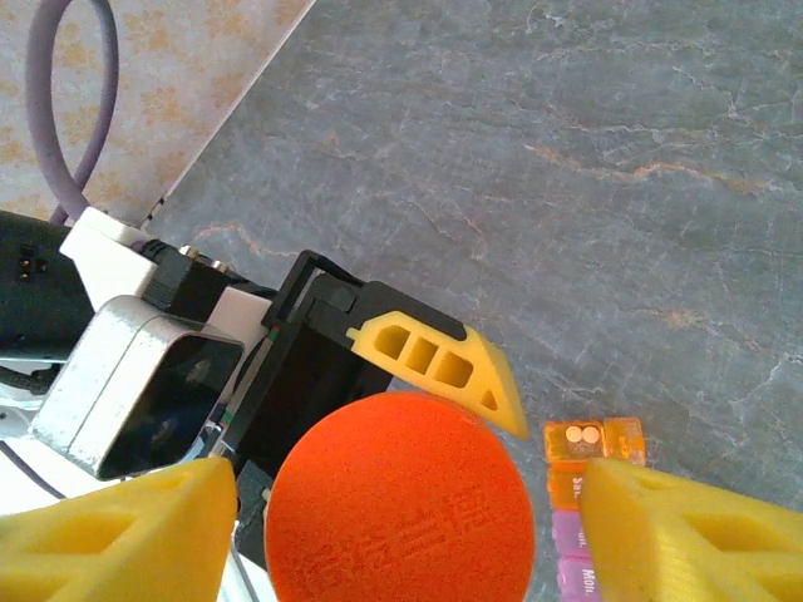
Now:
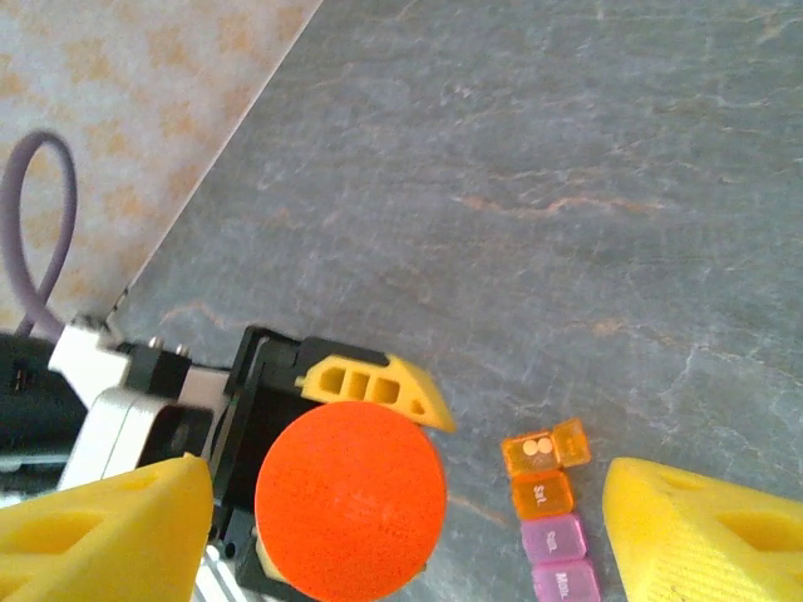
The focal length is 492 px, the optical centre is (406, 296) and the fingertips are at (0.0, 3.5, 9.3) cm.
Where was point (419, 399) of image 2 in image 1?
[494, 390]
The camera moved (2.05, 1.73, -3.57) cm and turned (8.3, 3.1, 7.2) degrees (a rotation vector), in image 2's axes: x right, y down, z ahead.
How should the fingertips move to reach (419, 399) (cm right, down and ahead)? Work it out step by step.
Same point in image 1: (494, 390)
Lens distortion: small
Without the rotation = (494, 390) rotated by (-8.3, -3.1, -7.2) degrees = (485, 454)
Shift in x = 485 - 419 = 66 px
Pixels from centre = 485 - 406 = 79 px
Depth = (focal length * move right - pixels from centre * move ahead) / shift = (492 * 2.05 - 79 * (-3.57)) / 66 = (1008.6 - (-282.03)) / 66 = 1290.63 / 66 = 19.6 cm
Right of the camera = (x - centre x) * depth / focal length = (419 - 406) * 19.6 / 492 = 0.5 cm
Down from the camera = (y - centre y) * depth / focal length = (399 - 296) * 19.6 / 492 = 4.1 cm
From the fingertips = (right, down, depth) - fingertips = (0.5, 4.1, 19.6) - (0.0, 3.5, 9.3) = (0.5, 0.6, 10.3) cm
Between the fingers? no
